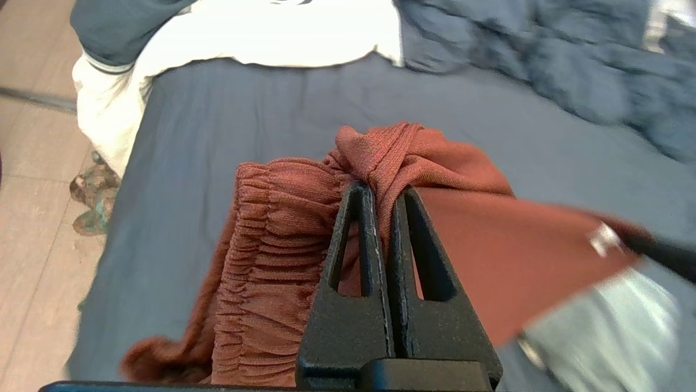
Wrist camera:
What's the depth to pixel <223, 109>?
~57.3 centimetres
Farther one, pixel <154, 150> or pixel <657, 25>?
pixel <657, 25>
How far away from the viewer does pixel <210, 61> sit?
~61.1 centimetres
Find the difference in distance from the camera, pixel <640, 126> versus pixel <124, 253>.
~54.4 centimetres
